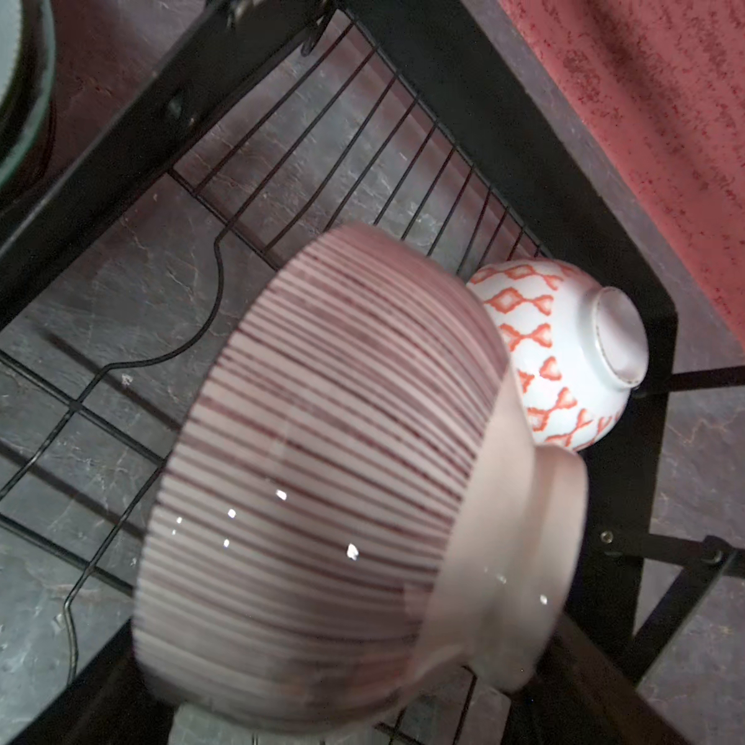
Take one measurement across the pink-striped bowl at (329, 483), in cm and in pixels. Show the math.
Actual size ≈ 6.5 cm
Edge pixels: (180, 433), (573, 567)
Apparent size = sqrt((573 - 180)^2 + (567 - 433)^2) = 415 px
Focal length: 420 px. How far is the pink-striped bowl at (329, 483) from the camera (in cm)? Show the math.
Distance = focal length * actual size / apparent size = 420 * 6.5 / 415 = 6.6 cm
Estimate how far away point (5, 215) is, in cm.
10.0
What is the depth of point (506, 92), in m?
0.229
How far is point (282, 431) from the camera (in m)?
0.061
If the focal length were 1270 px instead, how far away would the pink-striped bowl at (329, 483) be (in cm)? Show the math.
Distance = focal length * actual size / apparent size = 1270 * 6.5 / 415 = 19.9 cm
